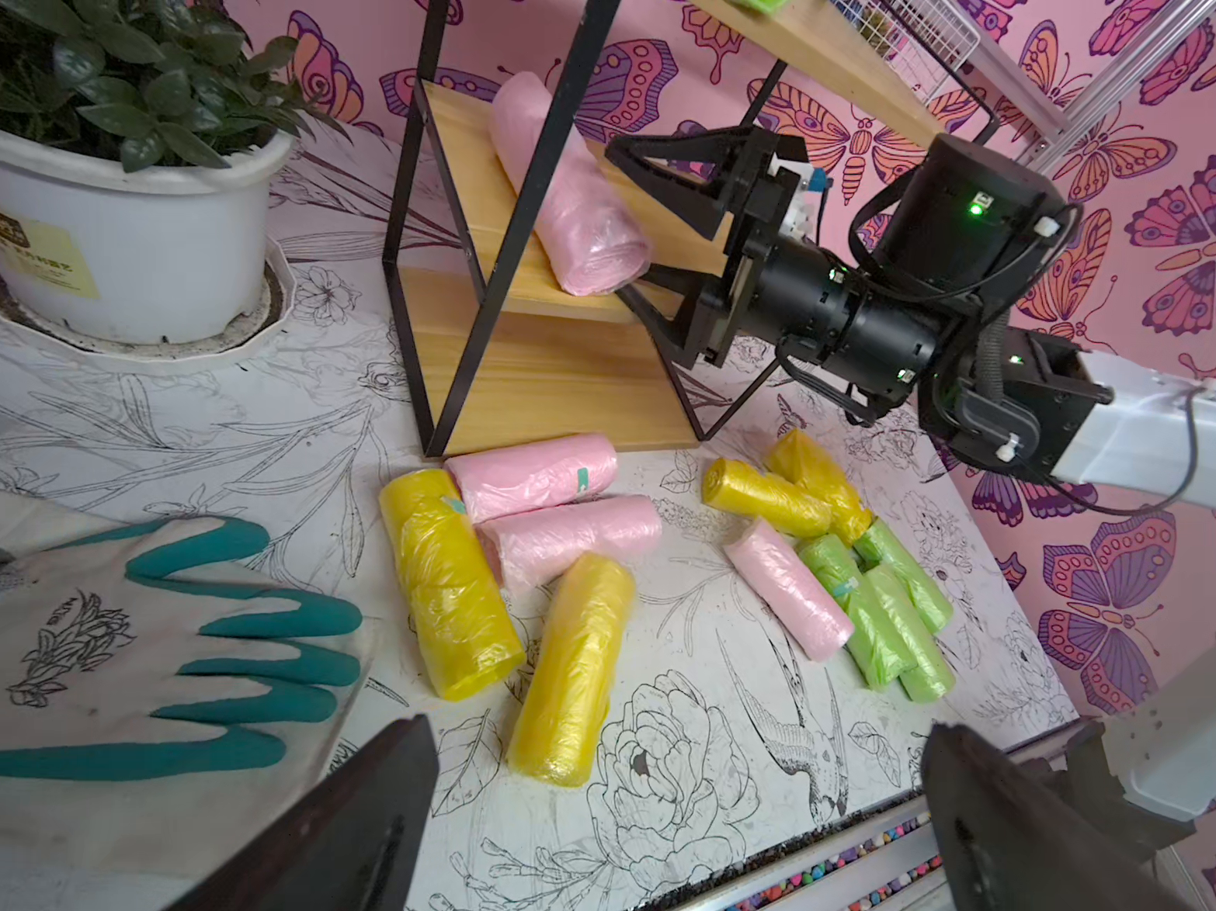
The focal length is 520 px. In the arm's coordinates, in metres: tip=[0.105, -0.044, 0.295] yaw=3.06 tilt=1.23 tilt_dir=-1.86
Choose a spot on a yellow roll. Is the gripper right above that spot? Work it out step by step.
Yellow roll: pixel (554, 742)
Going straight down, the gripper lands at: (408, 872)
Error right in the image ≈ 0.056 m
Error up in the image ≈ 0.060 m
Image right, in the arm's axes = (cos(yaw), sin(yaw)) = (cos(3.06), sin(3.06)) = (-0.997, 0.082)
Image up, in the arm's axes = (-sin(yaw), cos(yaw)) = (-0.082, -0.997)
Move = error right × image right + error up × image up = 0.056 × (-0.997, 0.082) + 0.060 × (-0.082, -0.997) = (-0.061, -0.055) m
New position = tip + move = (0.105, -0.044) + (-0.061, -0.055) = (0.044, -0.099) m
Length of the move = √((-0.061)² + (-0.055)²) = 0.082 m
Lined up (within 0.02 m)? 0.082 ≥ 0.02, so no
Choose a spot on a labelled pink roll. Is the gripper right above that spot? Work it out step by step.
Labelled pink roll: pixel (539, 541)
Going straight down, the gripper lands at: (408, 872)
Error right in the image ≈ 0.022 m
Error up in the image ≈ 0.176 m
Image right, in the arm's axes = (cos(yaw), sin(yaw)) = (cos(3.06), sin(3.06)) = (-0.997, 0.082)
Image up, in the arm's axes = (-sin(yaw), cos(yaw)) = (-0.082, -0.997)
Move = error right × image right + error up × image up = 0.022 × (-0.997, 0.082) + 0.176 × (-0.082, -0.997) = (-0.036, -0.174) m
New position = tip + move = (0.105, -0.044) + (-0.036, -0.174) = (0.069, -0.218) m
Length of the move = √((-0.036)² + (-0.174)²) = 0.178 m
Lined up (within 0.02 m)? 0.178 ≥ 0.02, so no
